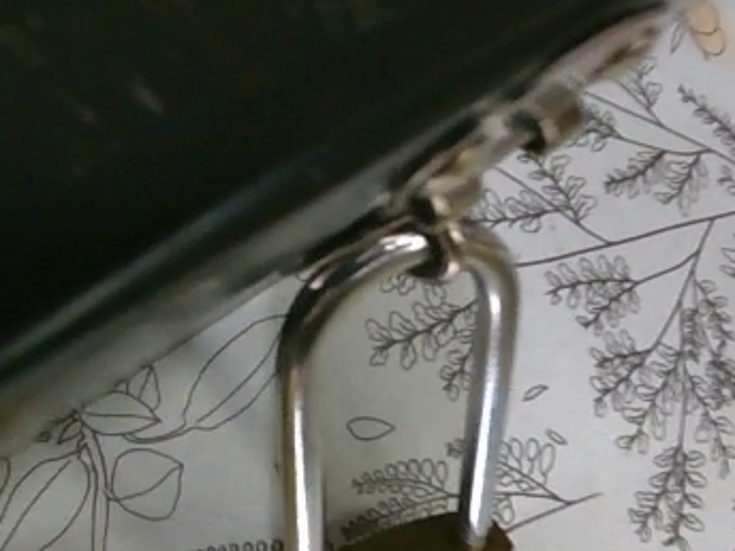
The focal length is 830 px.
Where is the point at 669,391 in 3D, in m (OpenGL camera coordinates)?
(0.054, -0.021, -0.144)

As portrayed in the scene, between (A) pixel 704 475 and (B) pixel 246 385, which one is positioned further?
(A) pixel 704 475

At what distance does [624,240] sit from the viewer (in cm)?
14.9

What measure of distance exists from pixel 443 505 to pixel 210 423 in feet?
0.12

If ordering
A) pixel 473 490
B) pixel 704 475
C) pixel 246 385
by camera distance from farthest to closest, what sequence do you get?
pixel 704 475 > pixel 246 385 > pixel 473 490

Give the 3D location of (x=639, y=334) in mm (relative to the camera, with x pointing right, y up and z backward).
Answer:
(49, -10, -145)

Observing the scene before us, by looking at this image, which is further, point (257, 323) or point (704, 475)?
point (704, 475)

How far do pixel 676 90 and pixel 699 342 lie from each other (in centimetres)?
5.1

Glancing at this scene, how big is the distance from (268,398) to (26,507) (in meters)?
0.03

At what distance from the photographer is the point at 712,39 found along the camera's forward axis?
0.559 ft

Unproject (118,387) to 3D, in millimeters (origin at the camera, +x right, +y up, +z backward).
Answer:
(-32, -15, -112)

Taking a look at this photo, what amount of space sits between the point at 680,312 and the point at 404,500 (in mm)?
65

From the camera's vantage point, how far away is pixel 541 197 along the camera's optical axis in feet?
0.47

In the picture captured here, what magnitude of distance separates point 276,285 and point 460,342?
0.03 m

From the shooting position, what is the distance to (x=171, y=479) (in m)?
0.11

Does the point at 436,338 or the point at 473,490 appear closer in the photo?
the point at 473,490

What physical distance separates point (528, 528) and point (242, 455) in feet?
0.15

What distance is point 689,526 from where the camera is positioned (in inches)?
5.46

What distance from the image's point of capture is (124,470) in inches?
4.30

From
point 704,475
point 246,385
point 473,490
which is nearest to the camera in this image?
point 473,490

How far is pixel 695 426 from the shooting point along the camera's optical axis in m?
0.14

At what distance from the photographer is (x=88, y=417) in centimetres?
10.9

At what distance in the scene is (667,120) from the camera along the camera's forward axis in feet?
0.52
